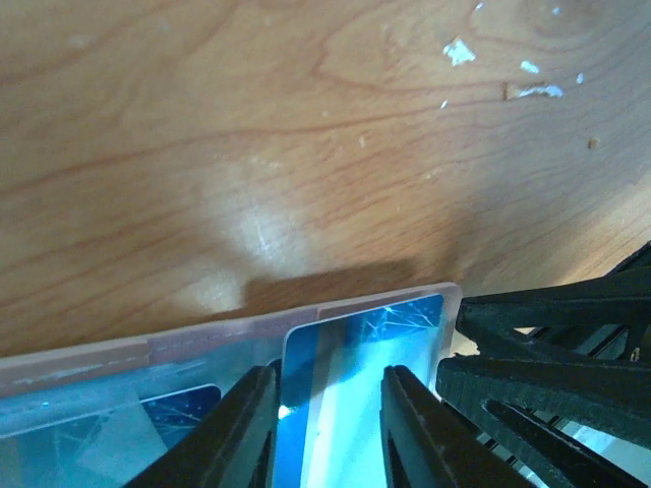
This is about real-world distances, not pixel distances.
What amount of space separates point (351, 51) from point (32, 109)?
0.066 m

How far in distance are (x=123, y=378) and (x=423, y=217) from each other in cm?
9.1

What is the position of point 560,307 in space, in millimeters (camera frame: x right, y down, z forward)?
(74, 19, 123)

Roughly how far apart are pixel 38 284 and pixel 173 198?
0.029 meters

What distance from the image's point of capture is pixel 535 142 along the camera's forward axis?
14.2 centimetres

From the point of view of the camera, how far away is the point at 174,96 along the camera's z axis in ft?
0.252

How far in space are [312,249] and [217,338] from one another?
0.106 ft

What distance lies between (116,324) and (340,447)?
0.239 feet

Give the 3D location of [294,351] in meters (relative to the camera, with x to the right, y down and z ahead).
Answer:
(-0.007, 0.026, 0.098)

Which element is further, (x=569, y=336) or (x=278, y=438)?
(x=569, y=336)

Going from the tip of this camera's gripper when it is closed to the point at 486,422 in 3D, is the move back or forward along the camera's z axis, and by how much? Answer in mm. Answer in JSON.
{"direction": "forward", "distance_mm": 21}

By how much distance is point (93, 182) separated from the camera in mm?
74

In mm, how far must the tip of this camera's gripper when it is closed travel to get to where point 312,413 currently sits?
16

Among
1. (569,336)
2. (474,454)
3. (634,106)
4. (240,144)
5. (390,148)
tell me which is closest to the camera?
(474,454)

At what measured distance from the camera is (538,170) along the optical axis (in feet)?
0.487

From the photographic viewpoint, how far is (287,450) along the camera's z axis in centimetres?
10.5

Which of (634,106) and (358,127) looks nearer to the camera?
(358,127)

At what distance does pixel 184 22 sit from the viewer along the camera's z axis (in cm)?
7.4

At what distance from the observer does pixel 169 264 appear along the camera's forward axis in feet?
0.281

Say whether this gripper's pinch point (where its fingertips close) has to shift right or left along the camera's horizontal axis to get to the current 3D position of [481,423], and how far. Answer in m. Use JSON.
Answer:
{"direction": "right", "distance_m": 0.046}

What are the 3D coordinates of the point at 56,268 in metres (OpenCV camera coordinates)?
(-0.050, 0.004, 0.075)

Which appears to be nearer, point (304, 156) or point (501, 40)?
point (304, 156)

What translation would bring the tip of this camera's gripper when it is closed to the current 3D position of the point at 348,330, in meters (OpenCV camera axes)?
(0.005, -0.012, 0.009)

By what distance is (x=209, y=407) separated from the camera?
0.089 m

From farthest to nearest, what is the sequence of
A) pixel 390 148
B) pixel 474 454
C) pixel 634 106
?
1. pixel 634 106
2. pixel 390 148
3. pixel 474 454

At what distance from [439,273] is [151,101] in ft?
0.333

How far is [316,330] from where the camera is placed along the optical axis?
99mm
